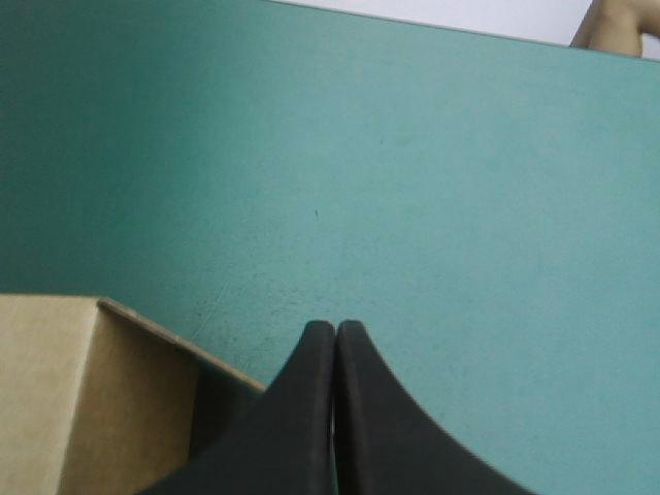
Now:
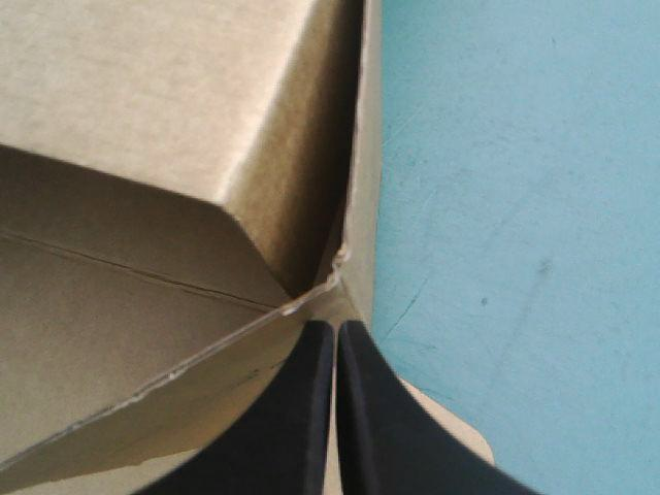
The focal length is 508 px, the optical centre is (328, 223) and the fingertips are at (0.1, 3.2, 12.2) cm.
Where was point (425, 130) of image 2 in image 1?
[230, 310]
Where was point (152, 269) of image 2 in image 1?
out of view
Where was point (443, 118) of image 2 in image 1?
[243, 296]
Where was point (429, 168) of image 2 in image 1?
[239, 344]
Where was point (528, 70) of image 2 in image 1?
[301, 241]
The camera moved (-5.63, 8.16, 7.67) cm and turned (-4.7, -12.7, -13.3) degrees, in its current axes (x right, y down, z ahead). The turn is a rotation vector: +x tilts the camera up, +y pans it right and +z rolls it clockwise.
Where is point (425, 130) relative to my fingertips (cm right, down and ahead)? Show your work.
In image 1: (230, 310)
Lens distortion: small
Corrected for the turn = (230, 310) rotated by (4.7, 12.7, 13.3) degrees = (331, 255)
Parallax in y = 255 - 130 = 125 px
Pixels from centre = 255 - 223 = 32 px
Depth = (focal length * move down - pixels from centre * move ahead) / parallax = (508 * 8.16 - 32 * 7.67) / 125 = (4145.28 - 245.44) / 125 = 3899.84 / 125 = 31.2 cm
Right of the camera = (x - centre x) * depth / focal length = (425 - 328) * 31.2 / 508 = 6.0 cm
Down from the camera = (y - centre y) * depth / focal length = (130 - 223) * 31.2 / 508 = -5.7 cm
Offset = (right, down, depth) - fingertips = (6.0, -5.7, 31.2) - (0.1, 3.2, 12.2) = (5.9, -8.9, 19.0) cm
Between the fingers? no
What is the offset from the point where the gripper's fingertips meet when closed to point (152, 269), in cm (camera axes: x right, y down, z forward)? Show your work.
In image 1: out of view, so can't triangulate
Estimated depth: about 28.1 cm
Right of the camera = (x - centre x) * depth / focal length = (152 - 328) * 28.1 / 508 = -9.7 cm
Down from the camera = (y - centre y) * depth / focal length = (269 - 223) * 28.1 / 508 = 2.5 cm
Offset = (right, down, depth) - fingertips = (-9.7, 2.5, 28.1) - (0.1, 3.2, 12.2) = (-9.8, -0.7, 15.9) cm
Between the fingers? no
